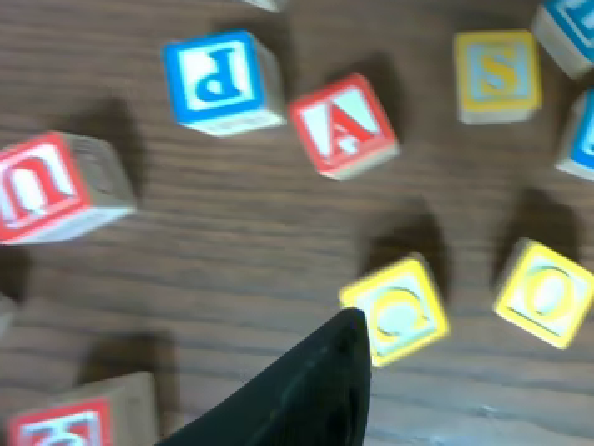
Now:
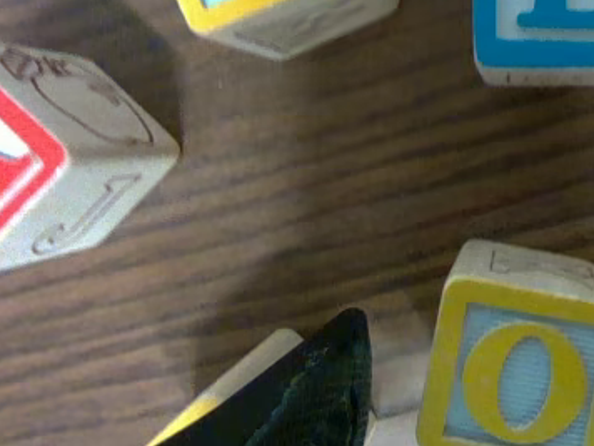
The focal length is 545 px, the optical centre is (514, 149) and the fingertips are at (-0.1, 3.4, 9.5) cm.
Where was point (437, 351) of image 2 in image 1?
[515, 272]
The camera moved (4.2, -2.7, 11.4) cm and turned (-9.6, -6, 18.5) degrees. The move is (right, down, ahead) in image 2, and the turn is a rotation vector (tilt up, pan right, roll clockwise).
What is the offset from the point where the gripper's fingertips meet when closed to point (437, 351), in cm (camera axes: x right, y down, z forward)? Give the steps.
Match in image 1: (515, 272)
Lens distortion: small
Corrected for the turn = (515, 272) rotated by (9.6, 6, -18.5) degrees = (595, 165)
Shift in y = 165 − 351 = -186 px
Pixels from centre = 165 − 149 = 16 px
Depth = (focal length × move down − pixels from centre × move ahead) / shift = (545 × (-2.7) − 16 × 11.4) / (-186) = (-1471.5 − 182.4) / (-186) = -1653.9 / (-186) = 8.9 cm
Right of the camera = (x − centre x) × depth / focal length = (437 − 514) × 8.9 / 545 = -1.3 cm
Down from the camera = (y − centre y) × depth / focal length = (351 − 149) × 8.9 / 545 = 3.3 cm
From the fingertips = (right, down, depth) − fingertips = (-1.3, 3.3, 8.9) − (-0.1, 3.4, 9.5) = (-1.2, -0.1, -0.6) cm
Would closing now pinch that exact spot? yes
